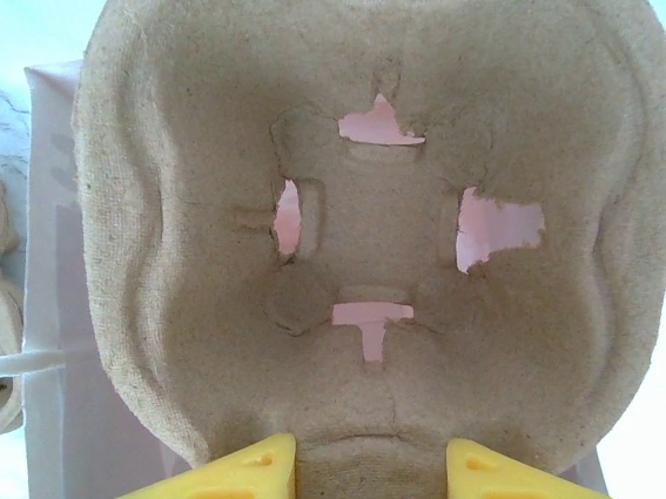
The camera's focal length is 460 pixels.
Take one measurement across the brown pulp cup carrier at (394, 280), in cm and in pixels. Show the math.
True size ≈ 10.2 cm
Edge pixels: (88, 280), (665, 280)
Size in pixels = 665 - 88 = 577 px
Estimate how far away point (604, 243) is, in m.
0.084
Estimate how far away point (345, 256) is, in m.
0.118
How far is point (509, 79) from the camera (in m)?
0.090
